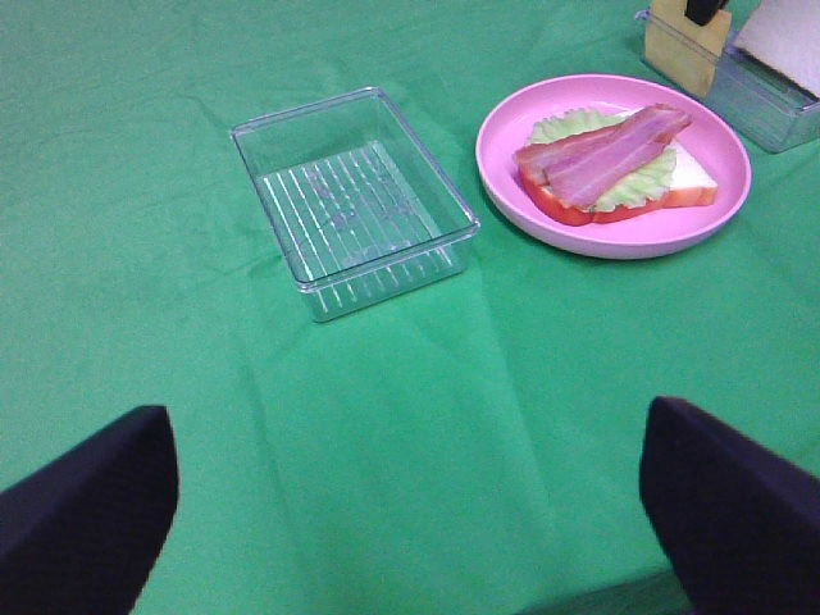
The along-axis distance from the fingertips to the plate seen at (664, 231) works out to 356mm.
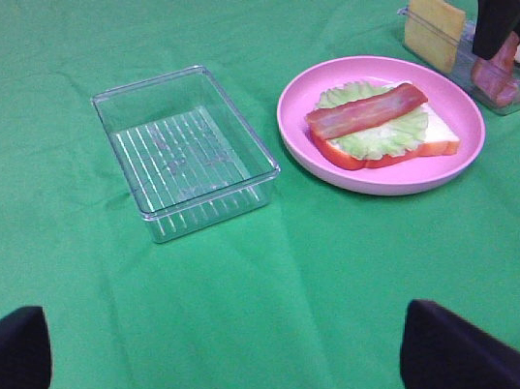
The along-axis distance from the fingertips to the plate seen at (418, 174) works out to 356mm.
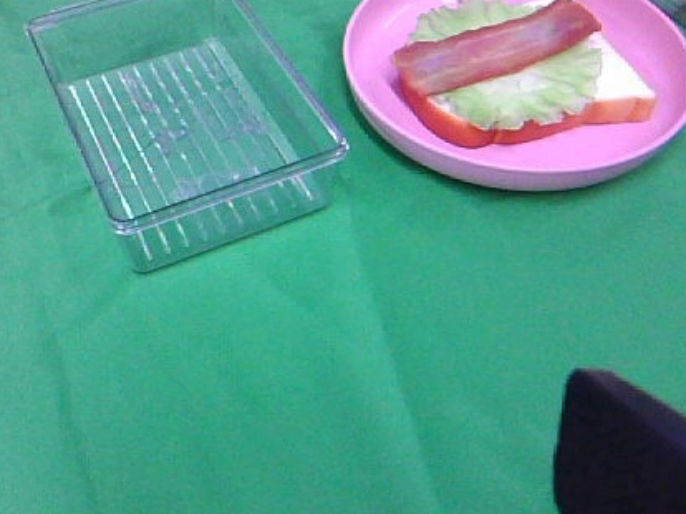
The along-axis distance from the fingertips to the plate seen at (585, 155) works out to 358mm.
